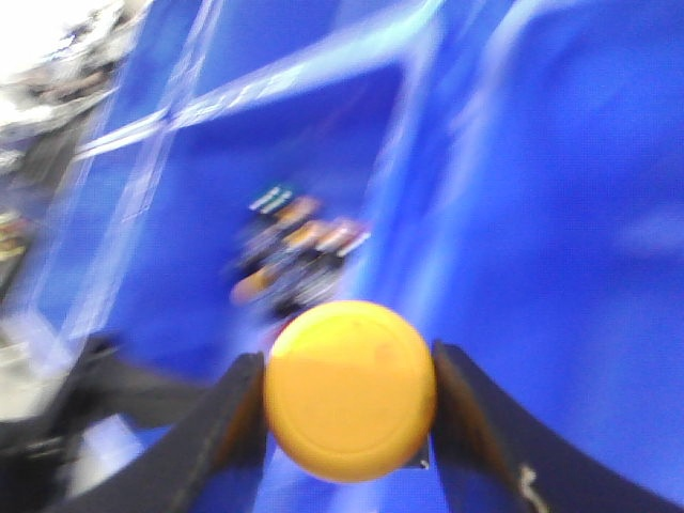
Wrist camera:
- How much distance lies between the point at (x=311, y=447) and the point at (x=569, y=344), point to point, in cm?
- 24.5 centimeters
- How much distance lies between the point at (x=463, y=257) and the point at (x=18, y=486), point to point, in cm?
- 21.3 centimeters
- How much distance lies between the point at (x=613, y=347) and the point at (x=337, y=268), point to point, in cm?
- 24.6 centimeters
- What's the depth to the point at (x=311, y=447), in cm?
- 9.9 centimeters
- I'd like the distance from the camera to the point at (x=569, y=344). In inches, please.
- 11.9 inches
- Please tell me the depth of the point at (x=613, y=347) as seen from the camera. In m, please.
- 0.311 meters
